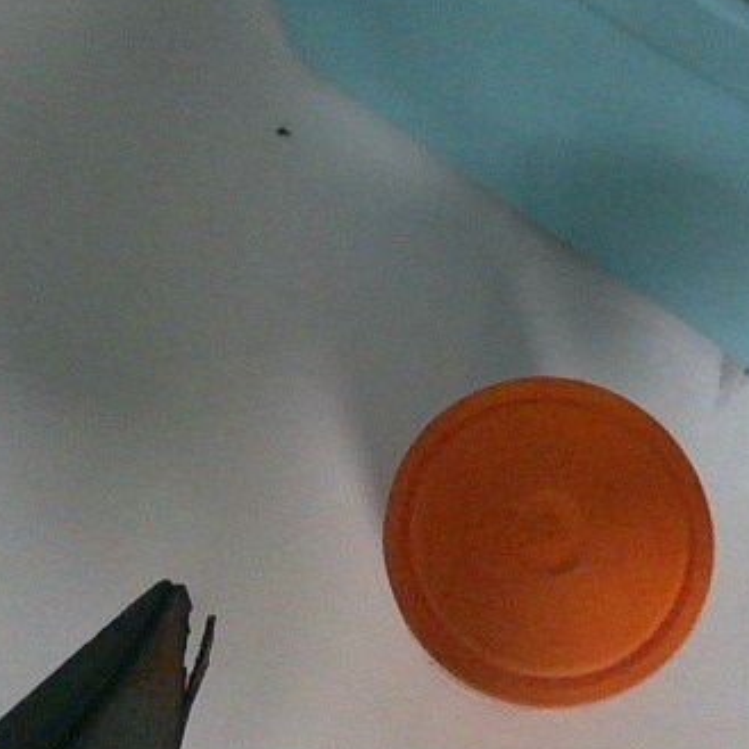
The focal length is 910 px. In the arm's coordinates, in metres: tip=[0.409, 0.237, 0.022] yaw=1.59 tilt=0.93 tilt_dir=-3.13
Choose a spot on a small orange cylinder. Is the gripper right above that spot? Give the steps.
Small orange cylinder: pixel (549, 540)
Spot straight below the gripper: (502, 622)
Gap right in the image ≈ 0.006 m
Gap up in the image ≈ 0.011 m
Image right, in the arm's axes = (cos(yaw), sin(yaw)) = (cos(1.59), sin(1.59)) = (-0.019, 1.000)
Image up, in the arm's axes = (-sin(yaw), cos(yaw)) = (-1.000, -0.019)
Move = gap right × image right + gap up × image up = 0.006 × (-0.019, 1.000) + 0.011 × (-1.000, -0.019) = (-0.011, 0.006) m
Goal = tip + move = (0.409, 0.237) + (-0.011, 0.006) = (0.398, 0.243) m
Length of the move = √((-0.011)² + 0.006²) = 0.013 m
Lined up (within 0.02 m)? 0.013 < 0.02, so yes
